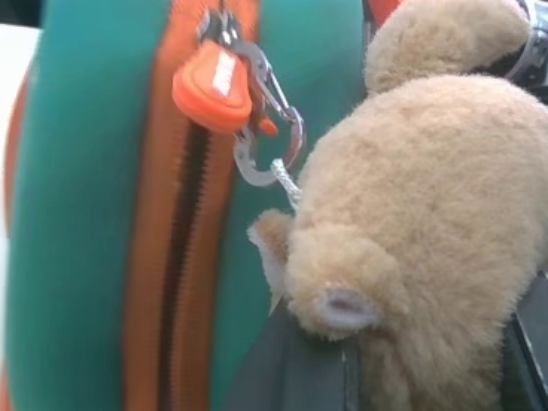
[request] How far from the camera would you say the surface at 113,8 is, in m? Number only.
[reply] 0.109
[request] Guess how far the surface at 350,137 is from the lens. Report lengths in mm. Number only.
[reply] 80
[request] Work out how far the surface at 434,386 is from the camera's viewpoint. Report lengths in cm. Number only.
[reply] 6.7
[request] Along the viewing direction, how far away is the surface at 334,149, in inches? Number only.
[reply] 3.2
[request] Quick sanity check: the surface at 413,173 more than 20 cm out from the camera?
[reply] no
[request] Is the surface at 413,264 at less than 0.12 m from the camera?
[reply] yes
